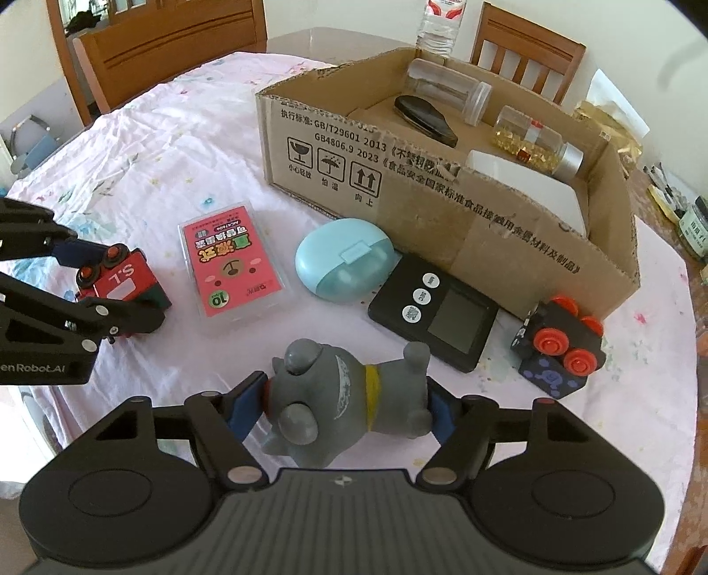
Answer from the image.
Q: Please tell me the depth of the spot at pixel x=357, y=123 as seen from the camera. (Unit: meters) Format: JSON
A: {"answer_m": 0.153}
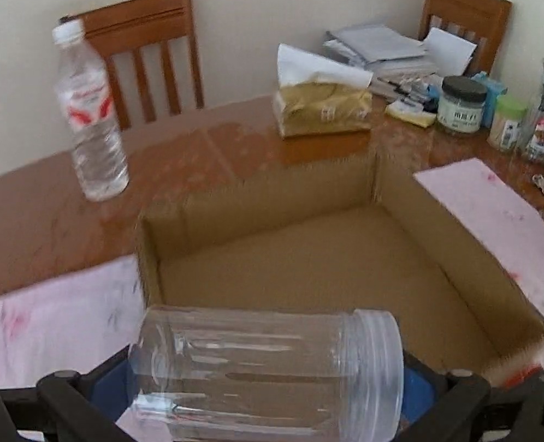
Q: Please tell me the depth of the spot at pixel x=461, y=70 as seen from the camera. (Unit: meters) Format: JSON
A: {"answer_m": 1.199}
